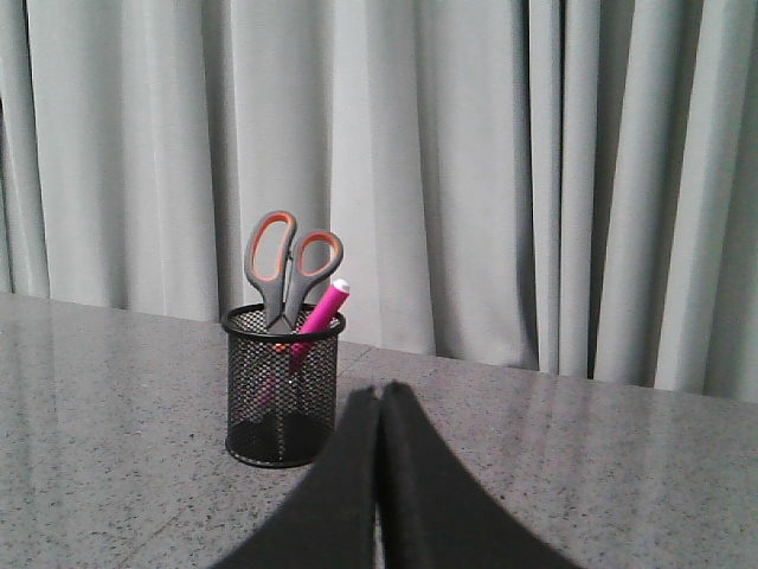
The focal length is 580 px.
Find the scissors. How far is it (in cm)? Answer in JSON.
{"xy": [280, 307], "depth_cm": 45.8}
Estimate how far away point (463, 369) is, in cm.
61.2
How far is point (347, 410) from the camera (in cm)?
10.0
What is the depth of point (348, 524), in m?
0.069
